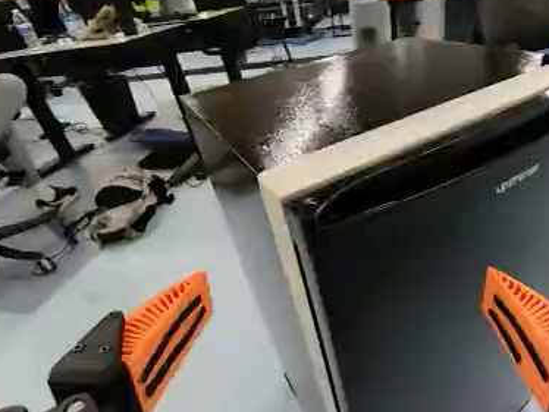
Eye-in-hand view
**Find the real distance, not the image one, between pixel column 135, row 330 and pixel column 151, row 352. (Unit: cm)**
roughly 1.1 cm

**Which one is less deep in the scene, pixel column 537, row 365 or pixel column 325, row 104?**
Pixel column 537, row 365 is the nearer one.

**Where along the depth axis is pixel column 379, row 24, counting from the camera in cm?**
Somewhere near 322.4 cm.

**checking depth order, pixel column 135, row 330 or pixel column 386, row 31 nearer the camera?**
Pixel column 135, row 330 is closer to the camera.

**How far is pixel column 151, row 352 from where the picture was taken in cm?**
Roughly 14.1 cm.

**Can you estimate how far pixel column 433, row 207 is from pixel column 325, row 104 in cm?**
Roughly 19.2 cm.

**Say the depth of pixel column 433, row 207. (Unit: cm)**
Looks like 27.9 cm.

